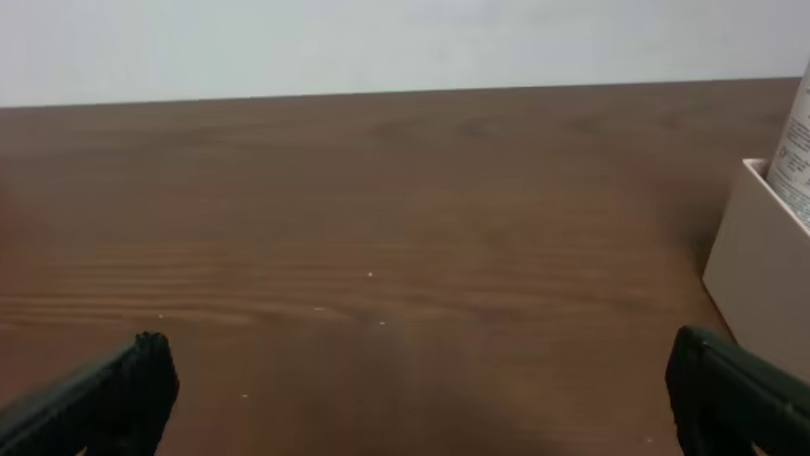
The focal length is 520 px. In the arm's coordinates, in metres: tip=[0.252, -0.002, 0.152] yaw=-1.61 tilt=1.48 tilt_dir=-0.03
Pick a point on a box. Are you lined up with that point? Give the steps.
Box: at (805, 320)
Where the gripper would land, going straight down: below the image
Error right in the image ≈ 0.176 m
Error up in the image ≈ 0.100 m
Image right, in the arm's axes = (cos(yaw), sin(yaw)) = (cos(-1.61), sin(-1.61)) = (-0.039, -0.999)
Image up, in the arm's axes = (-sin(yaw), cos(yaw)) = (0.999, -0.039)
Move = error right × image right + error up × image up = 0.176 × (-0.039, -0.999) + 0.100 × (0.999, -0.039) = (0.093, -0.180) m
New position = tip + move = (0.252, -0.002) + (0.093, -0.180) = (0.345, -0.182) m
Distance to move = √(0.093² + (-0.180)²) = 0.203 m
Lined up (within 0.02 m)? 0.203 ≥ 0.02, so no
